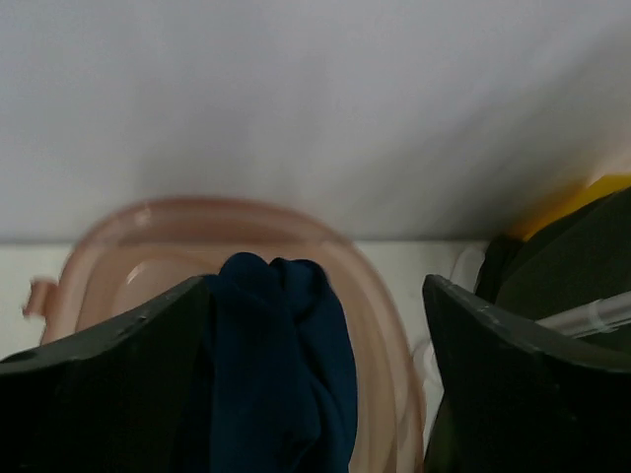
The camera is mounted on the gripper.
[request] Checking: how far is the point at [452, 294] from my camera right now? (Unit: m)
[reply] 0.116 meters
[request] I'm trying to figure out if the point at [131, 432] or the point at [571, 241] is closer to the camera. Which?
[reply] The point at [131, 432]
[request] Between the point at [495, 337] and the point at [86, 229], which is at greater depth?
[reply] The point at [86, 229]
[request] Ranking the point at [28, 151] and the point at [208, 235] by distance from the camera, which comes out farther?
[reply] The point at [208, 235]
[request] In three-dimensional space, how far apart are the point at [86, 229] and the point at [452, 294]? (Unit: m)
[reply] 0.409 meters
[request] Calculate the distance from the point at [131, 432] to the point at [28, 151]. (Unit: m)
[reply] 0.314 meters
